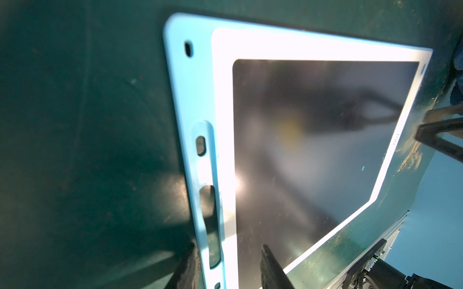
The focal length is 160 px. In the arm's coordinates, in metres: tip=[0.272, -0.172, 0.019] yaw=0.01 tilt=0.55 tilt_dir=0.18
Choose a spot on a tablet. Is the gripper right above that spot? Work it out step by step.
Tablet: at (293, 103)
Going straight down, the gripper lands at: (224, 237)
Error right in the picture ≈ 0.045 m
Error up in the picture ≈ 0.073 m
Picture right, in the arm's axes = (cos(yaw), sin(yaw)) = (cos(0.01), sin(0.01)) = (1.000, 0.010)
Picture up, in the arm's axes = (-sin(yaw), cos(yaw)) = (-0.010, 1.000)
Move = error right × picture right + error up × picture up = 0.045 × (1.000, 0.010) + 0.073 × (-0.010, 1.000) = (0.044, 0.073) m
New position = tip + move = (0.272, -0.172) + (0.044, 0.073) = (0.316, -0.099) m
Distance to move = √(0.044² + 0.073²) = 0.085 m
Lined up (within 0.02 m)? 0.085 ≥ 0.02, so no
